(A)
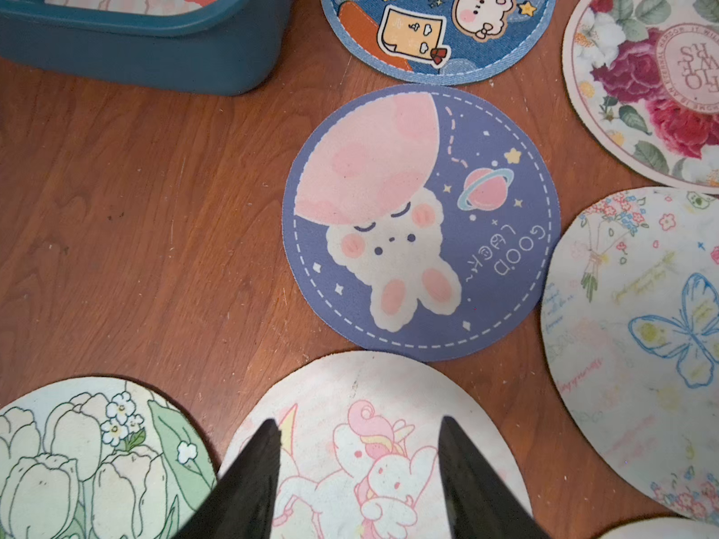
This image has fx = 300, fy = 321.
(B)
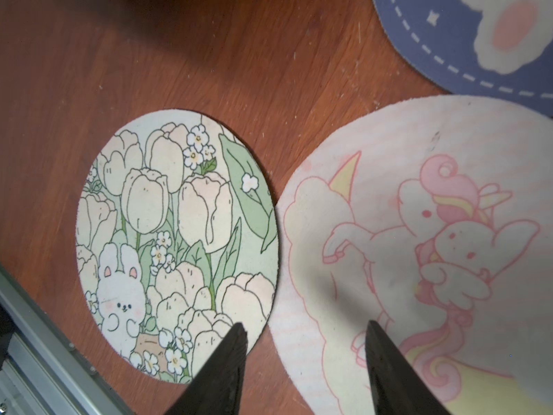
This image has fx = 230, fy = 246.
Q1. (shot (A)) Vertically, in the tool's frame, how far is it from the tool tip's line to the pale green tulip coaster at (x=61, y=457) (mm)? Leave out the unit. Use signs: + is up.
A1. -85

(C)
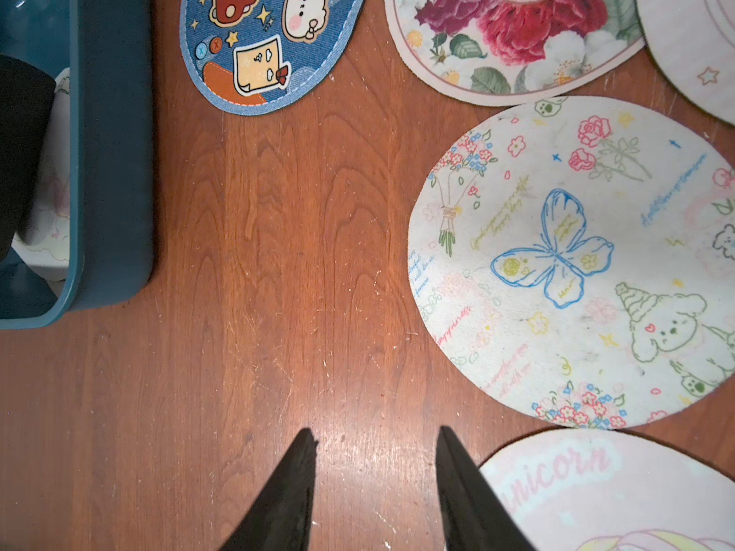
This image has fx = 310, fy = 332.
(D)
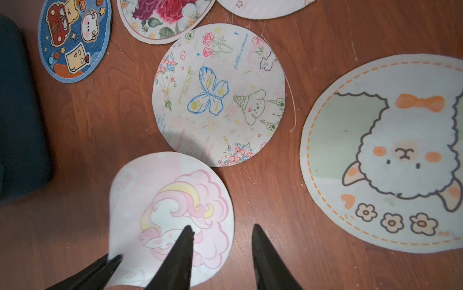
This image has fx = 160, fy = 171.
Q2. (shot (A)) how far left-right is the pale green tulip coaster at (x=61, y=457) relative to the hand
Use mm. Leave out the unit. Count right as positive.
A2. -177

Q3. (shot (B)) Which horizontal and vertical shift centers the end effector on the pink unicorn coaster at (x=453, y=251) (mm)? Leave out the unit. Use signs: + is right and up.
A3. 69, 20

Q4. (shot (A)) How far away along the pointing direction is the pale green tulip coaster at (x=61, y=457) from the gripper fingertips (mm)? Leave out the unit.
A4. 47

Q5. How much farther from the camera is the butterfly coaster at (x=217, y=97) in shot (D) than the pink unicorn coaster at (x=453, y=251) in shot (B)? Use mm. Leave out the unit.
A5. 98

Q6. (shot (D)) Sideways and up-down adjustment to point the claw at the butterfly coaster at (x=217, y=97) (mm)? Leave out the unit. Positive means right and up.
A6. -10, 43

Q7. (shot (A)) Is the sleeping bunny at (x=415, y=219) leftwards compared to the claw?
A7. No.

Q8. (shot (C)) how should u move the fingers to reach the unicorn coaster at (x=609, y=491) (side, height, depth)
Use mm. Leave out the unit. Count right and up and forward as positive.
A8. 126, -89, 40

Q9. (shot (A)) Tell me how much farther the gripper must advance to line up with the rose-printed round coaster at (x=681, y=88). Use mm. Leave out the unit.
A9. 176

